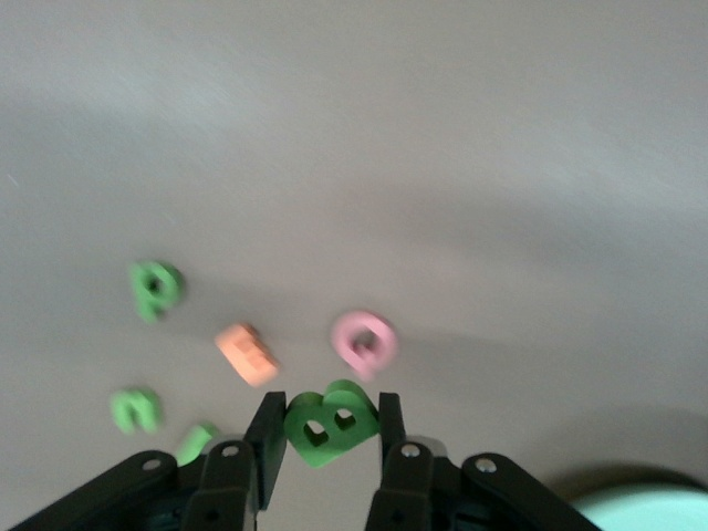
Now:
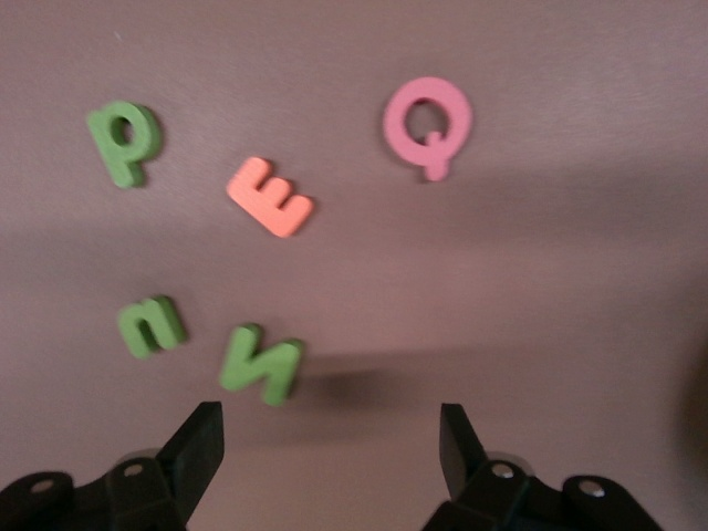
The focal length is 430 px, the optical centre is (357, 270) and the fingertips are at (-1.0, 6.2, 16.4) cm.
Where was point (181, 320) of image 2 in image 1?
[161, 414]
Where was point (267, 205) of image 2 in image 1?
[242, 361]
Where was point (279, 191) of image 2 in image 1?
[252, 352]
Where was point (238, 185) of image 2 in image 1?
[224, 339]
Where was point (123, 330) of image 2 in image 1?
[116, 412]
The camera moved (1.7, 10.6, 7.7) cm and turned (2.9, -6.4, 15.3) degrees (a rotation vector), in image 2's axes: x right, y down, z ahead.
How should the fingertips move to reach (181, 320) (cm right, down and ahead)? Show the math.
In image 1: (161, 414)
Lens distortion: small
Corrected for the turn = (161, 414) rotated by (-2.9, 6.4, -15.3) degrees = (259, 472)
Shift in y = 472 − 320 = 152 px
Pixels from centre = 472 − 270 = 202 px
Depth = (focal length × move down − pixels from centre × move ahead) ÷ shift = (430 × 10.6 − 202 × 7.7) ÷ 152 = (4558 − 1555.4) ÷ 152 = 3002.6 ÷ 152 = 19.8 cm
Right of the camera = (x − centre x) × depth ÷ focal length = (181 − 357) × 19.8 ÷ 430 = -8.1 cm
Down from the camera = (y − centre y) × depth ÷ focal length = (320 − 270) × 19.8 ÷ 430 = 2.3 cm
From the fingertips = (right, down, depth) − fingertips = (-8.1, 2.3, 19.8) − (-1.0, 6.2, 16.4) = (-7.1, -3.9, 3.4) cm
Would closing now pinch that exact spot? no
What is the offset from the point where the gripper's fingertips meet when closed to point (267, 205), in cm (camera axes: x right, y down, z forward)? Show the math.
In image 1: (242, 361)
Lens distortion: small
Corrected for the turn = (242, 361) rotated by (-2.9, 6.4, -15.3) degrees = (321, 402)
Shift in y = 402 − 205 = 197 px
Pixels from centre = 402 − 270 = 132 px
Depth = (focal length × move down − pixels from centre × move ahead) ÷ shift = (430 × 10.6 − 132 × 7.7) ÷ 197 = (4558 − 1016.4) ÷ 197 = 3541.6 ÷ 197 = 18.0 cm
Right of the camera = (x − centre x) × depth ÷ focal length = (267 − 357) × 18.0 ÷ 430 = -3.8 cm
Down from the camera = (y − centre y) × depth ÷ focal length = (205 − 270) × 18.0 ÷ 430 = -2.7 cm
From the fingertips = (right, down, depth) − fingertips = (-3.8, -2.7, 18.0) − (-1.0, 6.2, 16.4) = (-2.8, -8.9, 1.6) cm
Would closing now pinch that exact spot? no
